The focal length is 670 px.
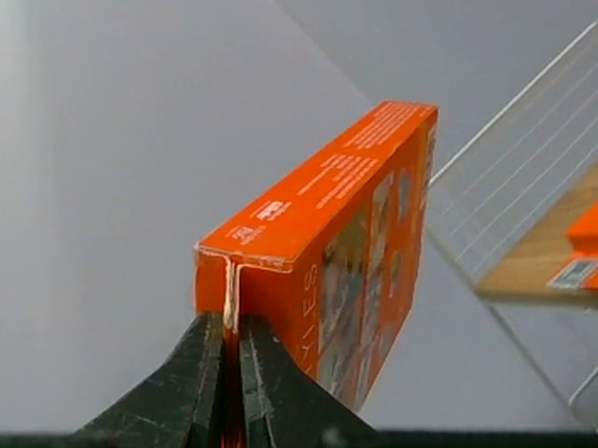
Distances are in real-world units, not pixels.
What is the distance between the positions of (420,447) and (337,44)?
793mm

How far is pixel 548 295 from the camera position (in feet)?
1.089

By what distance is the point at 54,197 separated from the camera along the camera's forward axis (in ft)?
2.489

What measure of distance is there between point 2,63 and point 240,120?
288mm

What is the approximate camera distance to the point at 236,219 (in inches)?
6.16

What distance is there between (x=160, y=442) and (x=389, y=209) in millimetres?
150

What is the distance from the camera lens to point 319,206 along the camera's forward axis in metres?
0.165

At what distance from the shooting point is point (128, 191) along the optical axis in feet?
2.555

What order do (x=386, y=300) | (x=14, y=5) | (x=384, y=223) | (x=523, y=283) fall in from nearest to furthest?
1. (x=384, y=223)
2. (x=386, y=300)
3. (x=523, y=283)
4. (x=14, y=5)

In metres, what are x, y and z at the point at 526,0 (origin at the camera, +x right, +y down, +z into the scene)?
(0.170, -0.168, 0.517)

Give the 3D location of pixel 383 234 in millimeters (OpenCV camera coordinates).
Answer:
(26, 4, 213)

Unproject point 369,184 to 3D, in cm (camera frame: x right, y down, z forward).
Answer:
(1.9, -1.1, 18.7)

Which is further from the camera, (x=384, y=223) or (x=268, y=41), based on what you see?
(x=268, y=41)

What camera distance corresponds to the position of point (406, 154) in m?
0.226

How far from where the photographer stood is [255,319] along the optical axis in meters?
0.134

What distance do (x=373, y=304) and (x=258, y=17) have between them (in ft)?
2.210

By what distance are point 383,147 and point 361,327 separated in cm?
5.6

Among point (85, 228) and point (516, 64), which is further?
point (85, 228)

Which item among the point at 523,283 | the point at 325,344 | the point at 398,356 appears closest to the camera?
the point at 325,344

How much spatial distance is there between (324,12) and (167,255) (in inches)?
13.15

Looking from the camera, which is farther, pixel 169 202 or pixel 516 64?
pixel 169 202

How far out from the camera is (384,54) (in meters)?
0.731

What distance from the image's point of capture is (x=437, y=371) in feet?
2.890
